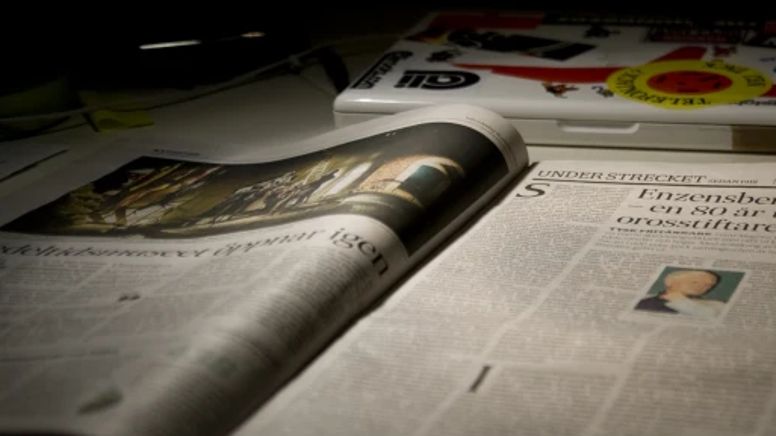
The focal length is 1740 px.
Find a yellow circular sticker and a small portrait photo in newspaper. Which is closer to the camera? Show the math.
Yellow circular sticker: pixel (687, 84), depth: about 102.8 cm
Small portrait photo in newspaper: pixel (690, 292), depth: about 78.4 cm
Comparison: 78.4 < 102.8
Closer to the camera: small portrait photo in newspaper
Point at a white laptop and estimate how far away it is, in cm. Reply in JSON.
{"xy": [639, 80], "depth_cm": 103.7}
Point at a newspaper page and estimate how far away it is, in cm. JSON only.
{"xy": [675, 362], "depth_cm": 72.7}
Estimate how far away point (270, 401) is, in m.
0.718
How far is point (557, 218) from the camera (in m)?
0.875
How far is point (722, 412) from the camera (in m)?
0.693
